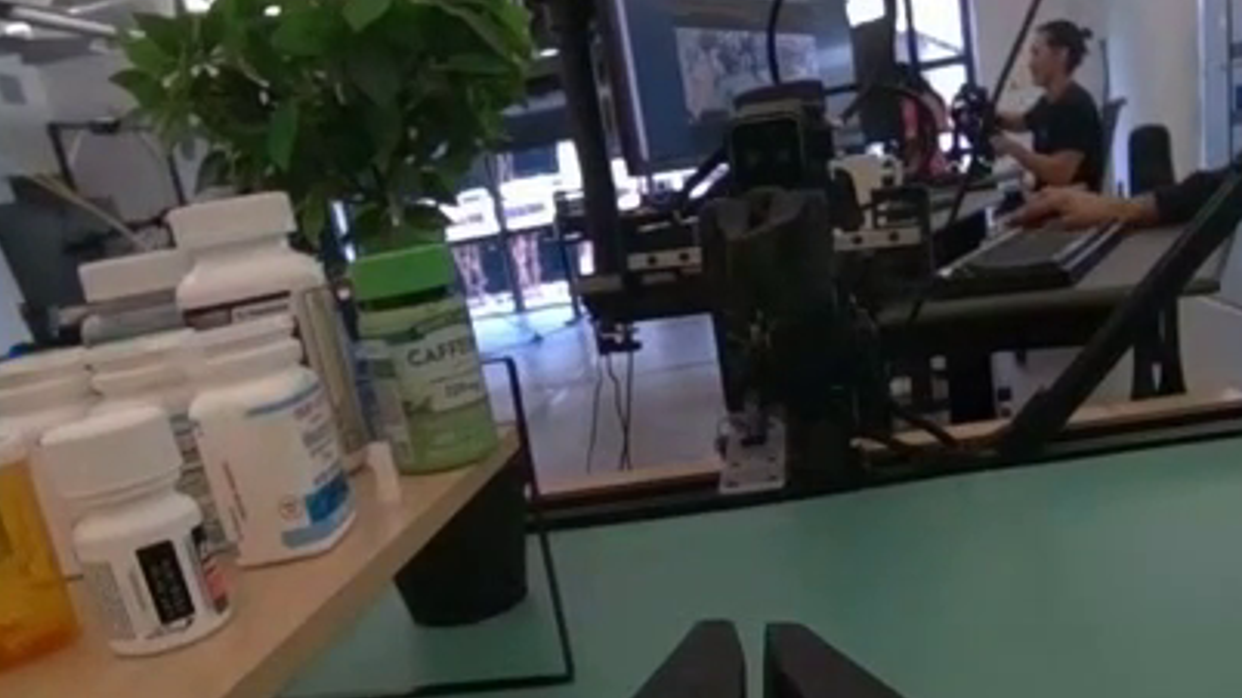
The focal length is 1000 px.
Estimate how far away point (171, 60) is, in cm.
55.4
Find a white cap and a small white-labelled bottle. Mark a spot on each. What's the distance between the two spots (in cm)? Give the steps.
White cap: at (112, 452), depth ≈ 27.5 cm
Small white-labelled bottle: at (270, 446), depth ≈ 33.7 cm
Offset in the image plane ≈ 2.0 cm
Depth offset = 33.7 - 27.5 = 6.2 cm
Straight-line distance = sqrt(offset in the image plane^2 + depth offset^2) = sqrt(2.0^2 + 6.2^2) = 6.5 cm
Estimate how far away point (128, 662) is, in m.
0.282
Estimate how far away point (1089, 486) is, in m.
0.682
